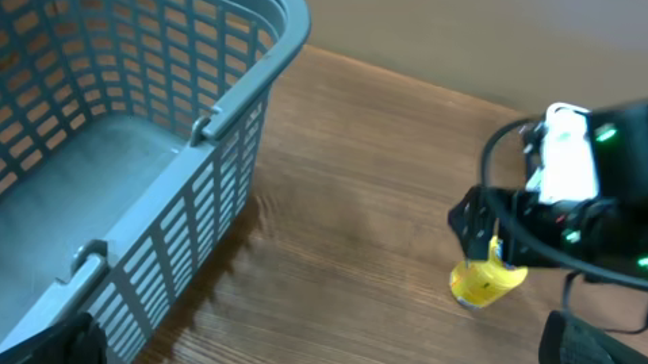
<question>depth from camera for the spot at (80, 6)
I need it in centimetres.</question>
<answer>44.4 cm.</answer>
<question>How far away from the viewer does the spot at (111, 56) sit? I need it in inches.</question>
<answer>Estimated at 19.6 in.</answer>
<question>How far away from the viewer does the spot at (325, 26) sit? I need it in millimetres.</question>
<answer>Maybe 735 mm.</answer>
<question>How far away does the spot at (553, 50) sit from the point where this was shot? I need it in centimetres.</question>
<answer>66.0 cm, roughly.</answer>
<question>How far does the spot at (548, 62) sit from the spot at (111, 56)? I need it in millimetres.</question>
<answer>The distance is about 619 mm.</answer>
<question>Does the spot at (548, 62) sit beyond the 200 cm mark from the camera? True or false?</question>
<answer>false</answer>
